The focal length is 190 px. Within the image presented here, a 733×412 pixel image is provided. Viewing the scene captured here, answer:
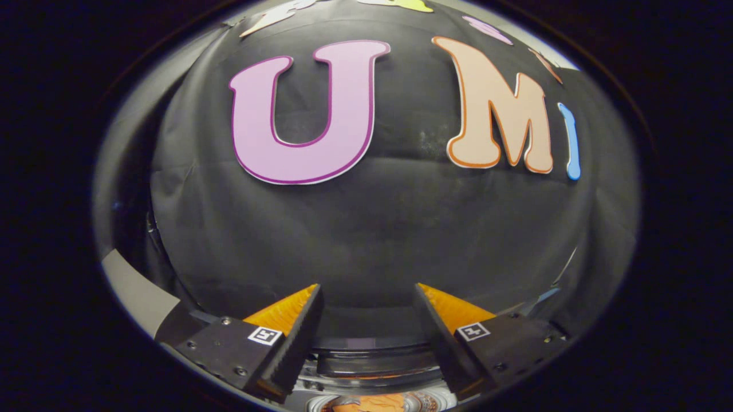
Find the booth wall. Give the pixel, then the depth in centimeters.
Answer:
(372, 229), 30.9 centimeters

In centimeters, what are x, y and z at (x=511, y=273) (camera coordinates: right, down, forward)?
(36.8, 18.0, 36.9)

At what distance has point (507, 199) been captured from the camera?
0.950ft

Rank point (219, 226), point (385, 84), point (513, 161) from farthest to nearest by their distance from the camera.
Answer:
1. point (219, 226)
2. point (513, 161)
3. point (385, 84)

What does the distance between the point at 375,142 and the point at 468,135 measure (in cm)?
13.8

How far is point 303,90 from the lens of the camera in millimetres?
223

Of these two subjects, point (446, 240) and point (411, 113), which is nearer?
point (411, 113)

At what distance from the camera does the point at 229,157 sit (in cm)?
26.3

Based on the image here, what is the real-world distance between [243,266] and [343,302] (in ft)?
0.835

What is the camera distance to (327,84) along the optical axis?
21.9 centimetres

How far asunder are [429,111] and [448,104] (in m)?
0.037

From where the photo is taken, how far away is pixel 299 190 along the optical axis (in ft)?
0.936

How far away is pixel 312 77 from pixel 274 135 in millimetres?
130

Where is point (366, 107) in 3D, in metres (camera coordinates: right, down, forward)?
(-0.006, -0.175, 0.229)

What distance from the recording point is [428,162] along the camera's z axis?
0.863 ft

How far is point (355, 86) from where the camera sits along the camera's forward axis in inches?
8.46

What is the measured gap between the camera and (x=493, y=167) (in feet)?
0.857
